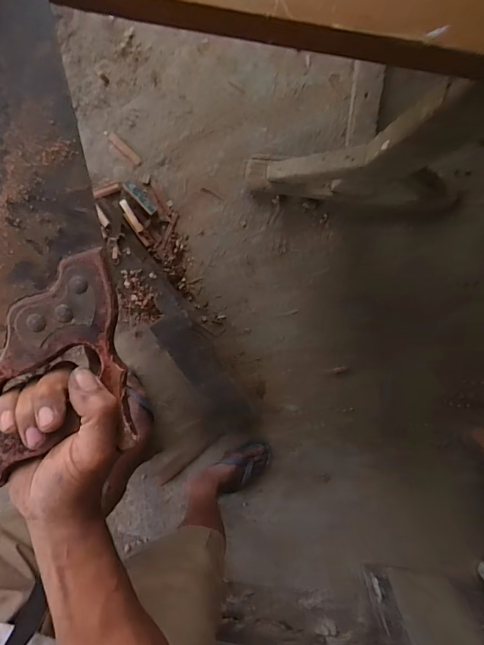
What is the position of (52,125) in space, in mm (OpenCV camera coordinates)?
(-134, -139, 283)

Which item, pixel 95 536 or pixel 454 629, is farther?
pixel 454 629

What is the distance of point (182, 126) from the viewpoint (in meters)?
1.05

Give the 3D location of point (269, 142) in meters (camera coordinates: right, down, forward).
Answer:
(0.072, -0.475, 1.058)

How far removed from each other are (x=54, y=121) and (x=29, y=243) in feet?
0.29

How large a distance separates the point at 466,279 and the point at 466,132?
682 millimetres

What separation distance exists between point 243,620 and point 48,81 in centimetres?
134.5

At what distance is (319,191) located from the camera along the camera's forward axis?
1.05 m

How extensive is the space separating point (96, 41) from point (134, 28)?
0.10 metres

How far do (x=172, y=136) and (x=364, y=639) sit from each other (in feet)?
4.90

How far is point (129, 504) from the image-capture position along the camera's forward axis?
3.746 feet

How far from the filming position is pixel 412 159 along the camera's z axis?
74.4cm

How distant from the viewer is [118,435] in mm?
295

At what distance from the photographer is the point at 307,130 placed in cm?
106.4

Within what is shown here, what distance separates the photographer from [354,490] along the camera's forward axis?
47.36 inches

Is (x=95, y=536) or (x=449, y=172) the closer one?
(x=95, y=536)

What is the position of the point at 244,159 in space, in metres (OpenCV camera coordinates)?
(0.007, -0.432, 1.058)

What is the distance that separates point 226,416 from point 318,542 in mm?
502

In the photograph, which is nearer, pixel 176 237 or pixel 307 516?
pixel 176 237

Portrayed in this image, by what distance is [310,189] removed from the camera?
103.8cm

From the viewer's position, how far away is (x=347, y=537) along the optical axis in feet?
3.90
